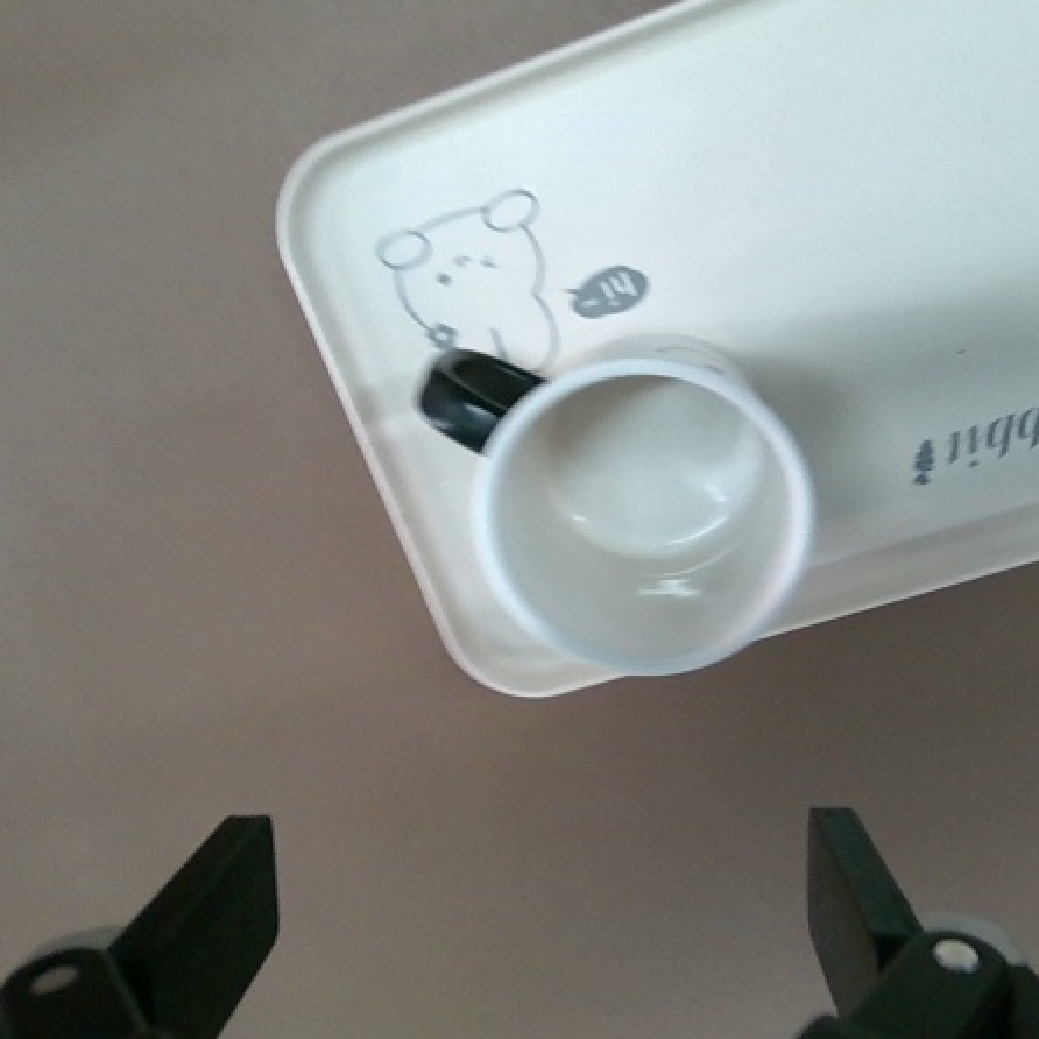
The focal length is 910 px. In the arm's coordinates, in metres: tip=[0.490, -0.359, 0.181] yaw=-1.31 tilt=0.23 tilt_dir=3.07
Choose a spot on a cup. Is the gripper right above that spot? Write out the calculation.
Cup: at (639, 490)
Going straight down, the gripper lands at: (613, 504)
Gap right in the image ≈ 0.010 m
Gap up in the image ≈ 0.005 m
Image right, in the arm's axes = (cos(yaw), sin(yaw)) = (cos(-1.31), sin(-1.31)) = (0.258, -0.966)
Image up, in the arm's axes = (-sin(yaw), cos(yaw)) = (0.966, 0.258)
Move = gap right × image right + gap up × image up = 0.010 × (0.258, -0.966) + 0.005 × (0.966, 0.258) = (0.007, -0.008) m
Target = tip + move = (0.490, -0.359) + (0.007, -0.008) = (0.497, -0.367) m
Length of the move = √(0.007² + (-0.008)²) = 0.011 m
Lined up (within 0.02 m)? 0.011 < 0.02, so yes
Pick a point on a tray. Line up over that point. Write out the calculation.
Tray: at (905, 166)
Going straight down, the gripper lands at: (613, 504)
Gap right in the image ≈ 0.100 m
Gap up in the image ≈ 0.119 m
Image right, in the arm's axes = (cos(yaw), sin(yaw)) = (cos(-1.31), sin(-1.31)) = (0.258, -0.966)
Image up, in the arm's axes = (-sin(yaw), cos(yaw)) = (0.966, 0.258)
Move = gap right × image right + gap up × image up = 0.100 × (0.258, -0.966) + 0.119 × (0.966, 0.258) = (0.141, -0.066) m
Target = tip + move = (0.490, -0.359) + (0.141, -0.066) = (0.631, -0.425) m
Length of the move = √(0.141² + (-0.066)²) = 0.156 m
Already lined up (within 0.02 m)? 0.156 ≥ 0.02, so no
